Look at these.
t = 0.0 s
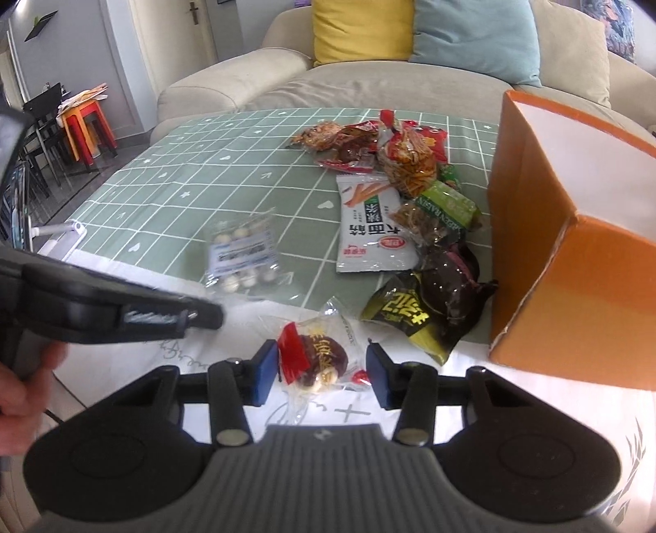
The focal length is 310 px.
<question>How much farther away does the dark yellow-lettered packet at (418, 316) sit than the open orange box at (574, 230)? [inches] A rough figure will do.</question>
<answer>3 inches</answer>
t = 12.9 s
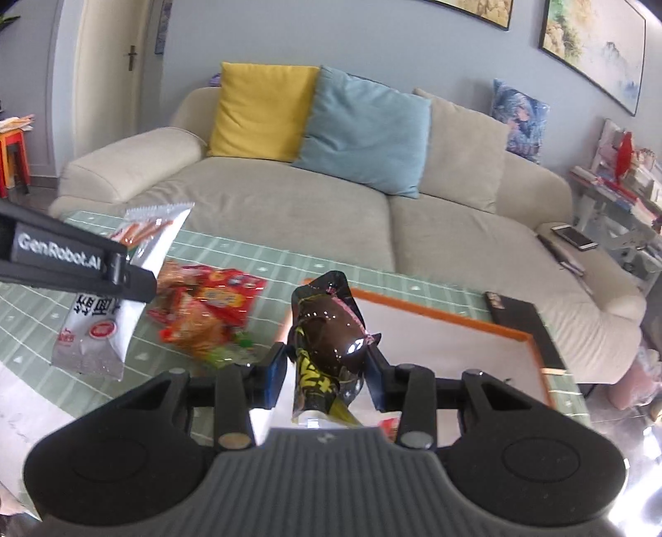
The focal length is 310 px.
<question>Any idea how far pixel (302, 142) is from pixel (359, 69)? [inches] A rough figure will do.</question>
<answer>20 inches</answer>
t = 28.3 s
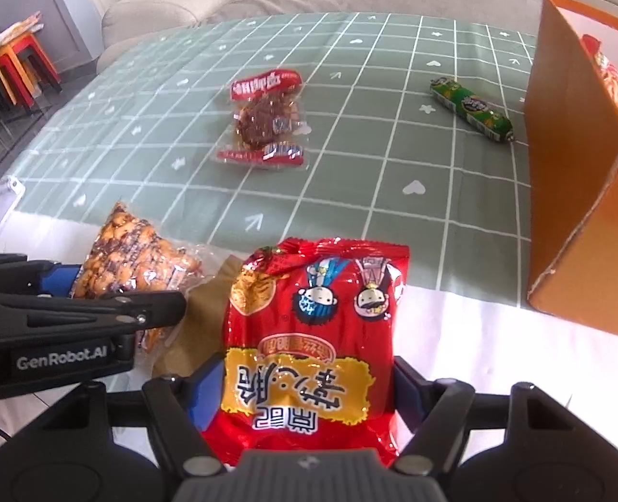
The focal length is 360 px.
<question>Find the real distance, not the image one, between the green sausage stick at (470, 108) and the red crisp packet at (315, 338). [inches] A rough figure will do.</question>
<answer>9 inches</answer>
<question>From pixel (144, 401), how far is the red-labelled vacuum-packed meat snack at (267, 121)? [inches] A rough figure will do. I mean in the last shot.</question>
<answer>10 inches</answer>
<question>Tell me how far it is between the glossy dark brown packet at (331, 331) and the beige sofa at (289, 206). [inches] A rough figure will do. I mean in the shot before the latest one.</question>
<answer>26 inches</answer>
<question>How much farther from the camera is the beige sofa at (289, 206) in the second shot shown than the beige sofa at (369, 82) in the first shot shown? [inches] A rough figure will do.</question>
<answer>6 inches</answer>
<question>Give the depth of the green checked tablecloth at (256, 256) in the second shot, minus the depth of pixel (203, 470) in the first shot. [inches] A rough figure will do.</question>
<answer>20 inches</answer>
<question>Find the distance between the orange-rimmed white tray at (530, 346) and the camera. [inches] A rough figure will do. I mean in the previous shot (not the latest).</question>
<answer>12 inches</answer>
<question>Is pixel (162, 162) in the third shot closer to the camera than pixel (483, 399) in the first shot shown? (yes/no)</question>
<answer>no</answer>
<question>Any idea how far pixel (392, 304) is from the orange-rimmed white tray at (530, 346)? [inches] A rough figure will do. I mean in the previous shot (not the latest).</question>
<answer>7 inches</answer>
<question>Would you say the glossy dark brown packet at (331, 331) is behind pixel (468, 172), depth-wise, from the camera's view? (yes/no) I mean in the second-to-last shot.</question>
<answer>no</answer>
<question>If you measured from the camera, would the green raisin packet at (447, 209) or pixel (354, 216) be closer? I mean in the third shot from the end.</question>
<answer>the green raisin packet at (447, 209)</answer>
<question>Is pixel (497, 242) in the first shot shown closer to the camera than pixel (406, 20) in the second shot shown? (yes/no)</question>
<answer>yes</answer>
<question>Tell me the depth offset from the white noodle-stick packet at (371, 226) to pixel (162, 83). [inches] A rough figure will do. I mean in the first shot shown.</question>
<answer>62 inches</answer>
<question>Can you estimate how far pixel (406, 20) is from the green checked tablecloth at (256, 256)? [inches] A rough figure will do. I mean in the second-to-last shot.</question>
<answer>50 inches</answer>
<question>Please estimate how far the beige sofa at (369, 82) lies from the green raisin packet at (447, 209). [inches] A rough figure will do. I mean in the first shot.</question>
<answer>22 inches</answer>
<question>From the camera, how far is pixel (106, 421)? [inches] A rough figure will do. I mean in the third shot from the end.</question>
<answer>2 inches</answer>
